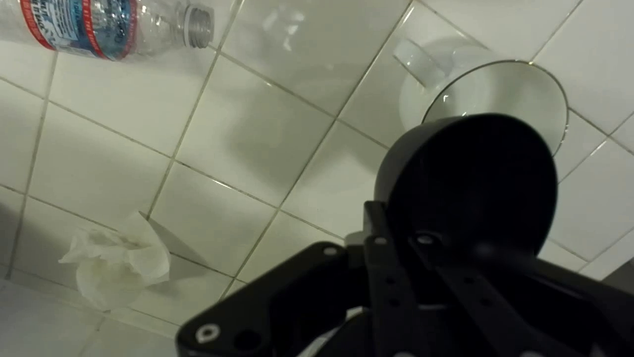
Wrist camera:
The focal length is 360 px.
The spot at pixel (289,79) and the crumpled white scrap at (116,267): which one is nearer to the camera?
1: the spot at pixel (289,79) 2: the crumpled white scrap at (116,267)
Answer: 1
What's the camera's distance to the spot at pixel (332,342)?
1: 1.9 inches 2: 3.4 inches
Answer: 2
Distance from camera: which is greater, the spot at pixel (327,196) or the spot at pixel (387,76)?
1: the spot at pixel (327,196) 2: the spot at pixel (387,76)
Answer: 1
